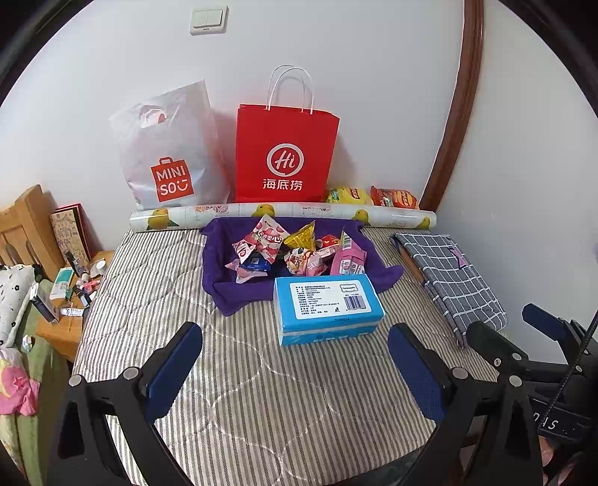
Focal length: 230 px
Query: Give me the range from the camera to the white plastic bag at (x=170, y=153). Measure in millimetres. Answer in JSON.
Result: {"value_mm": 390}
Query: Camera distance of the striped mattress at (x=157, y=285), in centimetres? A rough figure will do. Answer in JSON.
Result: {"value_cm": 37}
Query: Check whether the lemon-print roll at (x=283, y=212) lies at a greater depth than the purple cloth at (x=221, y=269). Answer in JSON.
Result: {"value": true}
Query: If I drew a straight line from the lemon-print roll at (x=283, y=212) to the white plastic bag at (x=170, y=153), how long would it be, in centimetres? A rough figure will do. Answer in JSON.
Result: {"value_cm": 29}
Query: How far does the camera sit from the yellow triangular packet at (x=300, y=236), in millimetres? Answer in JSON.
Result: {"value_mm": 424}
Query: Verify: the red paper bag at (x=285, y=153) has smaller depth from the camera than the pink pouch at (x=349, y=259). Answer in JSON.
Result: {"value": false}
